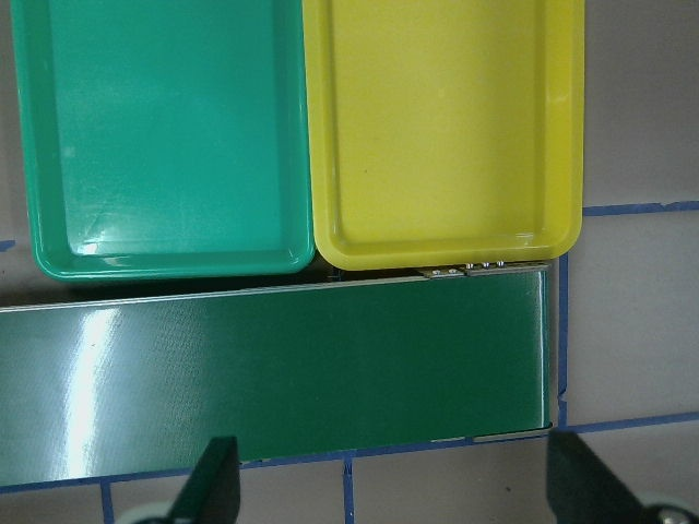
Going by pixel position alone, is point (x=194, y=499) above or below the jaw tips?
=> below
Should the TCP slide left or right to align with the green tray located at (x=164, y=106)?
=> left
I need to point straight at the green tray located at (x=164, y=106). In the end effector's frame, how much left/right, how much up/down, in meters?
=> left by 0.185 meters and up by 0.166 meters
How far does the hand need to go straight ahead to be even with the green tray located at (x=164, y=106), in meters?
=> 0.326 meters
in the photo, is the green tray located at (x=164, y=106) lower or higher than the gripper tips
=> higher
